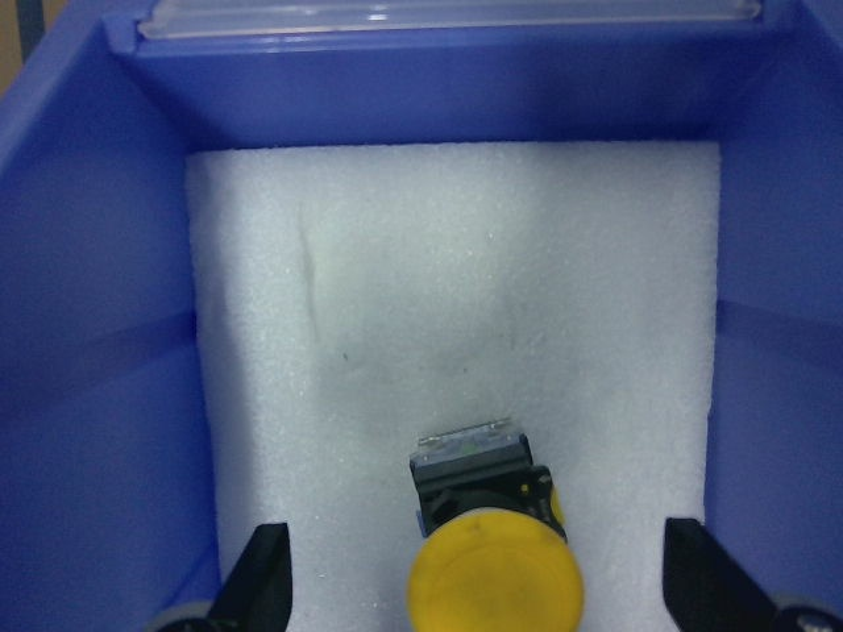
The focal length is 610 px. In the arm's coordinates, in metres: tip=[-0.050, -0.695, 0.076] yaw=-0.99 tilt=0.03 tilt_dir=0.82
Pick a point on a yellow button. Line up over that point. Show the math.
Yellow button: pixel (493, 572)
Where the gripper would land: (472, 537)
Error right in the image ≈ 0.002 m
Error up in the image ≈ 0.007 m (measured in the arm's xy plane; from this camera angle, the point appears below the landing spot)
Image right, in the arm's axes = (cos(yaw), sin(yaw)) = (cos(-0.99), sin(-0.99)) = (0.549, -0.836)
Image up, in the arm's axes = (-sin(yaw), cos(yaw)) = (0.836, 0.549)
Move = error right × image right + error up × image up = 0.002 × (0.549, -0.836) + 0.007 × (0.836, 0.549) = (0.007, 0.002) m
Goal = tip + move = (-0.050, -0.695) + (0.007, 0.002) = (-0.043, -0.693) m
Distance to move = √(0.007² + 0.002²) = 0.007 m
Lined up before moving (within 0.02 m)? 0.007 < 0.02, so yes
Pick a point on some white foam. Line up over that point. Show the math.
White foam: pixel (393, 295)
Where the gripper would land: (472, 537)
Error right in the image ≈ -0.022 m
Error up in the image ≈ 0.061 m
Image right, in the arm's axes = (cos(yaw), sin(yaw)) = (cos(-0.99), sin(-0.99)) = (0.549, -0.836)
Image up, in the arm's axes = (-sin(yaw), cos(yaw)) = (0.836, 0.549)
Move = error right × image right + error up × image up = -0.022 × (0.549, -0.836) + 0.061 × (0.836, 0.549) = (0.039, 0.052) m
Goal = tip + move = (-0.050, -0.695) + (0.039, 0.052) = (-0.011, -0.643) m
Distance to move = √(0.039² + 0.052²) = 0.065 m
Lined up before moving (within 0.02 m)? 0.065 ≥ 0.02, so no
